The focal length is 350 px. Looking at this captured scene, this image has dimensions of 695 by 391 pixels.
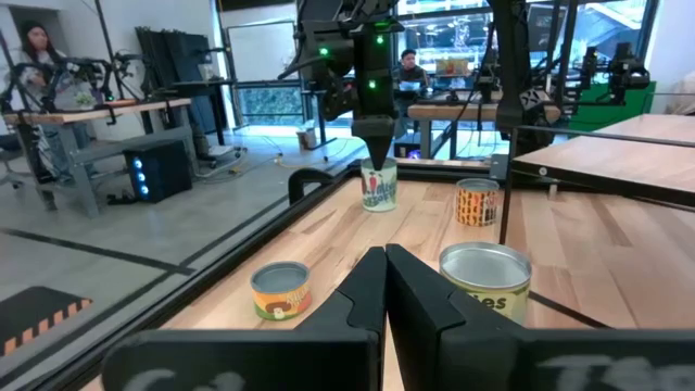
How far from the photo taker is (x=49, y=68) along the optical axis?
2.67m

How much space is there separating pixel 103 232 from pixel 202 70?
2.37 m

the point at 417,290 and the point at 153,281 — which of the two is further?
the point at 153,281

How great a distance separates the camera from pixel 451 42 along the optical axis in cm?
348.7

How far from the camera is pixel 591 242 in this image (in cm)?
47.9

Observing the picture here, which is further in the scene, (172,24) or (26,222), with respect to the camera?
(172,24)

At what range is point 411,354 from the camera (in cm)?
7.8

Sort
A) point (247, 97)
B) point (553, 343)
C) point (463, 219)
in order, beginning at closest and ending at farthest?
point (553, 343) < point (463, 219) < point (247, 97)

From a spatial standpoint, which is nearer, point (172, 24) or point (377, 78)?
point (377, 78)

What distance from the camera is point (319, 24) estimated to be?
0.46m

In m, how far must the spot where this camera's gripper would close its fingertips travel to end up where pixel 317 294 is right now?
0.31

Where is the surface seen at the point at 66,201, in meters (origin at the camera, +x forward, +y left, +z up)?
(3.156, 2.577, -0.022)

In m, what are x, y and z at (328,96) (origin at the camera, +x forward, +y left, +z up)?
(0.513, 0.033, 0.150)

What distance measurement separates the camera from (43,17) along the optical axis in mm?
3296

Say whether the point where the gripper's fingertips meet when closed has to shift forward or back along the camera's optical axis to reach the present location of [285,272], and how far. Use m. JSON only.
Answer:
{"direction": "forward", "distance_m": 0.283}

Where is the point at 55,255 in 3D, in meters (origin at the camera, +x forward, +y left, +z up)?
(2.190, 1.857, -0.357)

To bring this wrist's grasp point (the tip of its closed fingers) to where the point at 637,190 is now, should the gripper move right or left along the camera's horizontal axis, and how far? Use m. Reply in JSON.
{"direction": "right", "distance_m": 0.220}

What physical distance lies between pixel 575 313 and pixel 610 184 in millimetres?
140

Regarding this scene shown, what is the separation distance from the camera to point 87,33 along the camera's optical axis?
3440 mm

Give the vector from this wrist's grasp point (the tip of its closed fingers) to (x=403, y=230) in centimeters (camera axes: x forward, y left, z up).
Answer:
(43.1, -7.0, -3.0)

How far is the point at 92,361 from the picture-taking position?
305 millimetres

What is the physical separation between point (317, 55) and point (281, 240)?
26.7 centimetres

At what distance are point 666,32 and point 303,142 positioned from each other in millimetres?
3672

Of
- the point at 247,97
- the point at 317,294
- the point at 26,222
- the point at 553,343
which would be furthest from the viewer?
the point at 247,97

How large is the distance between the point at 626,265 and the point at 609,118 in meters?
1.80

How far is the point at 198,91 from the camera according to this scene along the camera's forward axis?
12.321 feet

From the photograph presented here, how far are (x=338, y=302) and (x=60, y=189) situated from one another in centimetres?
371.8
